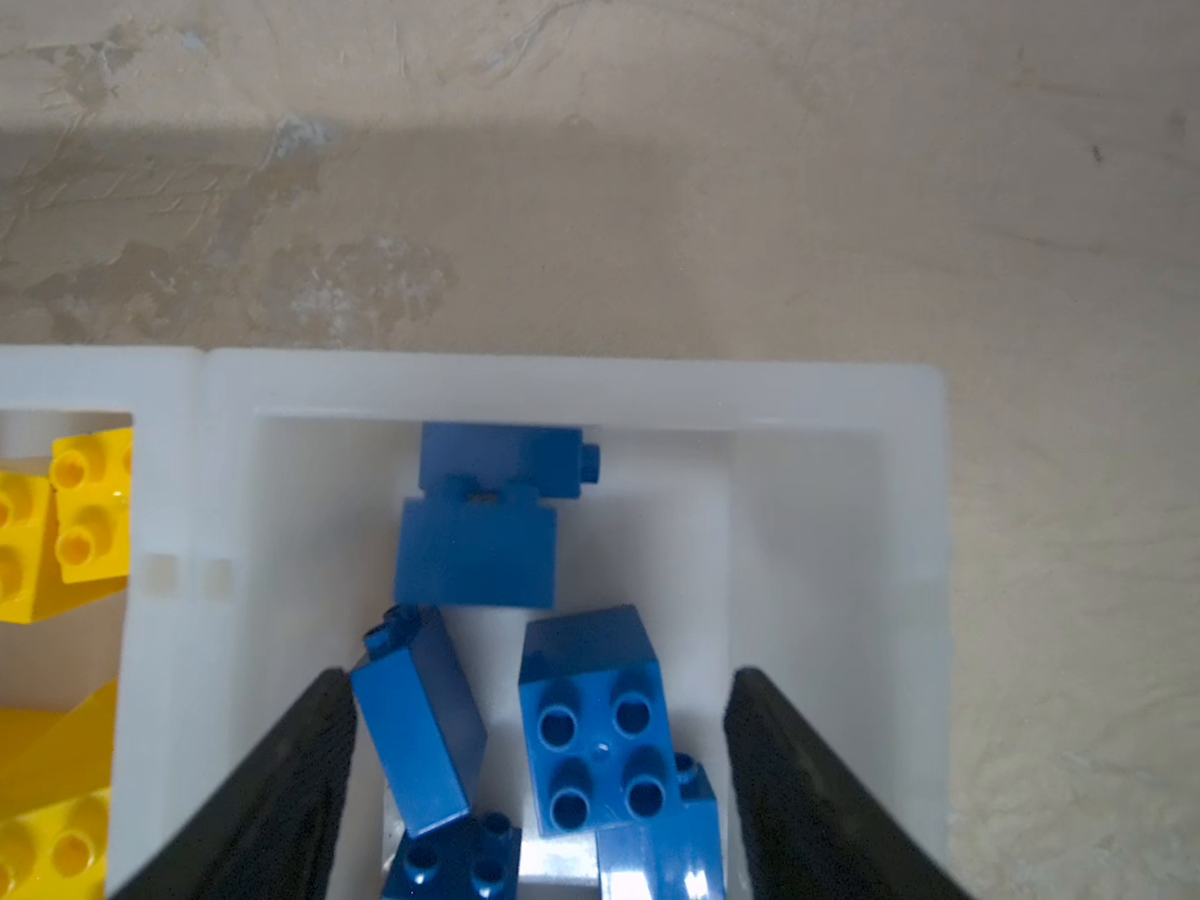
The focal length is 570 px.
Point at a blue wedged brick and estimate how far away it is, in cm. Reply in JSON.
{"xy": [462, 859], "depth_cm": 14.3}
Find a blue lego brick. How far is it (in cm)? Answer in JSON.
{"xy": [411, 690], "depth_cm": 13.3}
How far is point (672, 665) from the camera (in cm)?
16.3
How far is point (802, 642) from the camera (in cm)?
12.0
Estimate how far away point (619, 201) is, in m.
0.17
